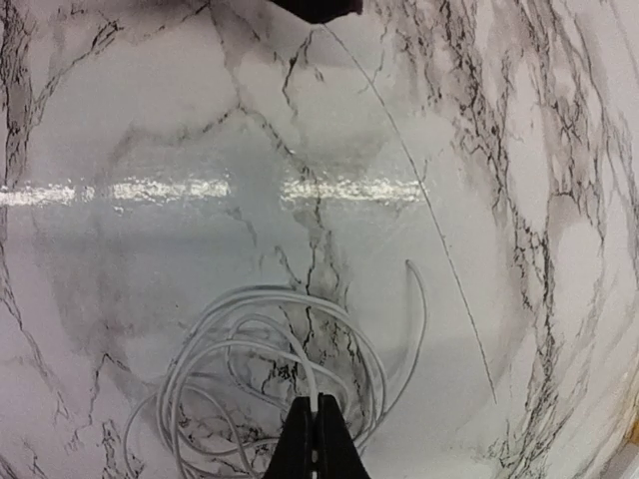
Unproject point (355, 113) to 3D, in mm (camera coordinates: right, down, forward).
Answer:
(15, -41, 110)

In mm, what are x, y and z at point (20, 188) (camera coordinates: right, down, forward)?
(-106, -18, 93)

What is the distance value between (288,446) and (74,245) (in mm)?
94

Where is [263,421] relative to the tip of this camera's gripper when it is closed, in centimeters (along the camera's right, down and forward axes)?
(-2.0, 1.9, 2.5)

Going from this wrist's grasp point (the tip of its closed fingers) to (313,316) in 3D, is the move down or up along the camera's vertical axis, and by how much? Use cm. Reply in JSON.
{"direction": "up", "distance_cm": 2.4}

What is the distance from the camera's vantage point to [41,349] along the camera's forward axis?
3.97 inches

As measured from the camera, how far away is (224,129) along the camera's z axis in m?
0.10

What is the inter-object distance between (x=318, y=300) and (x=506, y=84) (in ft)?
0.38

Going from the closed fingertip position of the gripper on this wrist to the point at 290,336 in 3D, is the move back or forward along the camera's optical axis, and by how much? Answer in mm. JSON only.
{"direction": "forward", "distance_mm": 22}

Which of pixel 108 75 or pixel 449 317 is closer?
pixel 108 75

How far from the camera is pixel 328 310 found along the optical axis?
0.12 m

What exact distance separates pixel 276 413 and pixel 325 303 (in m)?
0.05

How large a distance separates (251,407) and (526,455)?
0.561ft

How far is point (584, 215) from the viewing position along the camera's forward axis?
133mm

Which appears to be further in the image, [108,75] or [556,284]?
[556,284]

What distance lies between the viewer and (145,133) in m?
0.10

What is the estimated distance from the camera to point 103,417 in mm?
108

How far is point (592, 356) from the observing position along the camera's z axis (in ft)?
0.49

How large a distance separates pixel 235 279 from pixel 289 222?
2.6 cm

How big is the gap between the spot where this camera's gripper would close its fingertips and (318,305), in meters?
0.04

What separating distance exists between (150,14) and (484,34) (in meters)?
0.13

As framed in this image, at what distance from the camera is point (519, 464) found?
151 millimetres

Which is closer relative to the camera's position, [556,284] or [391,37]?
[391,37]

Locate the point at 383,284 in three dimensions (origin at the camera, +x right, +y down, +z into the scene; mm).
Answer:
(26, 17, 119)

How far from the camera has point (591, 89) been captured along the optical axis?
0.13 meters
